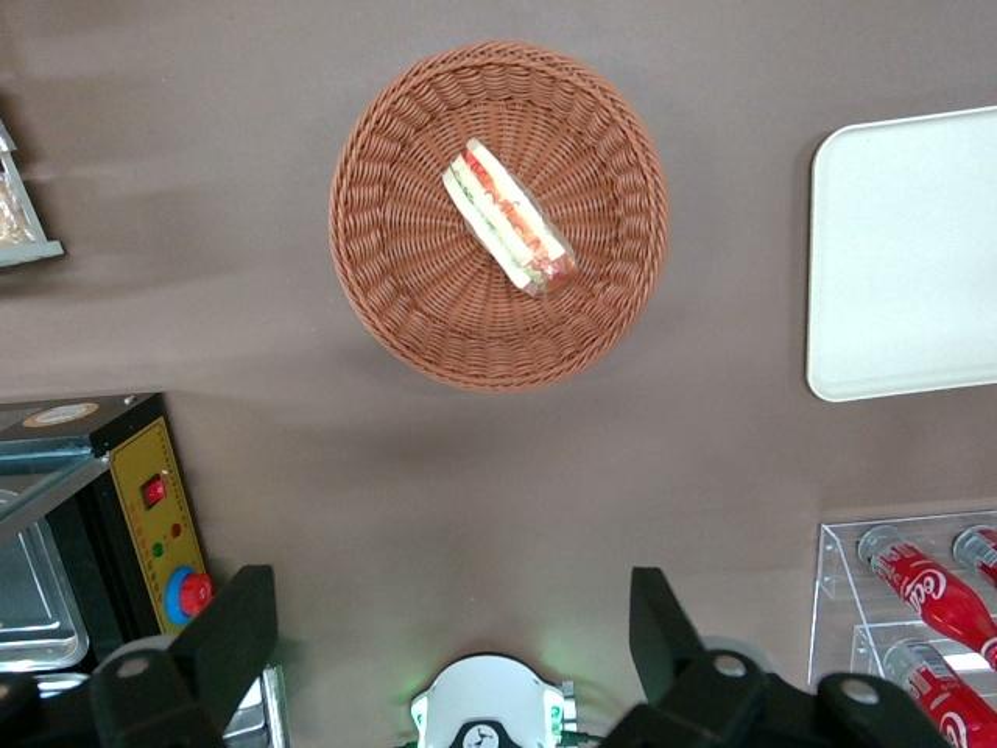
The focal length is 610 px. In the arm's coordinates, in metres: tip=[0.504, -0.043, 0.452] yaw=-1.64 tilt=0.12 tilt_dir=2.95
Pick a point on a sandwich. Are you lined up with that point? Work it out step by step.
Sandwich: pixel (507, 218)
Going straight down, the gripper lands at: (493, 309)
Offset right in the image: about 0.014 m
Offset up in the image: about 0.087 m
Image right, in the arm's axes = (cos(yaw), sin(yaw)) = (cos(-1.64), sin(-1.64)) = (-0.069, -0.998)
Image up, in the arm's axes = (-sin(yaw), cos(yaw)) = (0.998, -0.069)
Move = offset right * image right + offset up * image up = 0.014 * (-0.069, -0.998) + 0.087 * (0.998, -0.069) = (0.086, -0.020) m
Goal = tip + move = (0.504, -0.043) + (0.086, -0.020) = (0.590, -0.063) m
Length of the move = sqrt(0.086^2 + (-0.020)^2) = 0.088 m
Lined up (within 0.02 m)? 0.088 >= 0.02, so no
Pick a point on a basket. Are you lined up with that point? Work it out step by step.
Basket: pixel (391, 296)
Going straight down, the gripper lands at: (493, 309)
Offset right in the image: about -0.096 m
Offset up in the image: about 0.015 m
Image right, in the arm's axes = (cos(yaw), sin(yaw)) = (cos(-1.64), sin(-1.64)) = (-0.069, -0.998)
Image up, in the arm's axes = (-sin(yaw), cos(yaw)) = (0.998, -0.069)
Move = offset right * image right + offset up * image up = -0.096 * (-0.069, -0.998) + 0.015 * (0.998, -0.069) = (0.022, 0.095) m
Goal = tip + move = (0.504, -0.043) + (0.022, 0.095) = (0.526, 0.052) m
Length of the move = sqrt(0.022^2 + 0.095^2) = 0.098 m
Lined up (within 0.02 m)? 0.098 >= 0.02, so no
